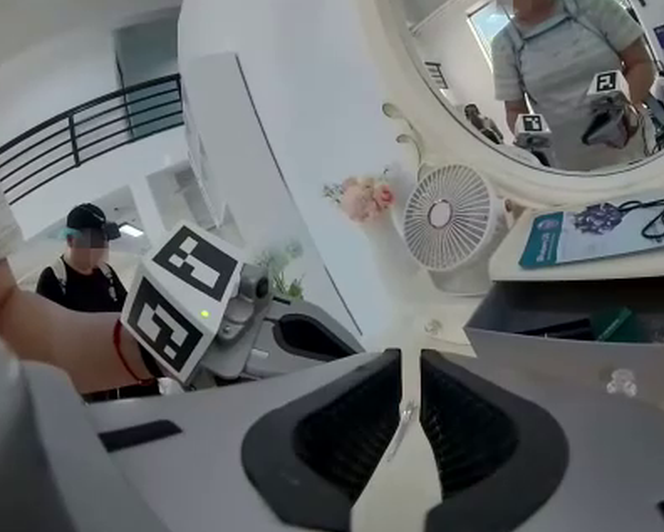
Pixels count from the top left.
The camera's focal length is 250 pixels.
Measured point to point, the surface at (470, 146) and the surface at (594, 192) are 18.6 centimetres apart.
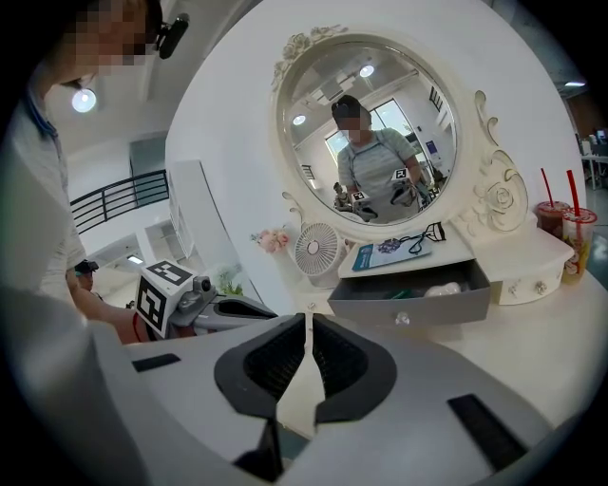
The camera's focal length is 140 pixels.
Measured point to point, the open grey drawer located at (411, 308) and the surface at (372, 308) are 5.6 centimetres apart.
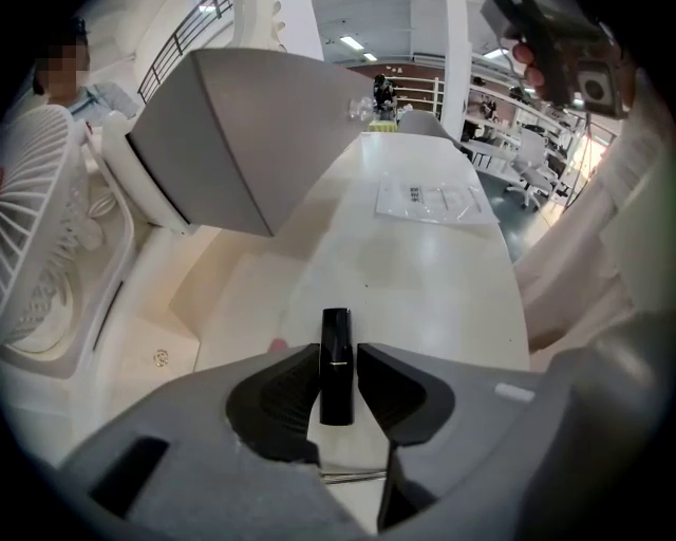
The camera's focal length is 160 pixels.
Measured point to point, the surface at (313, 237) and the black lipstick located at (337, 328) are 11.1 centimetres apart.
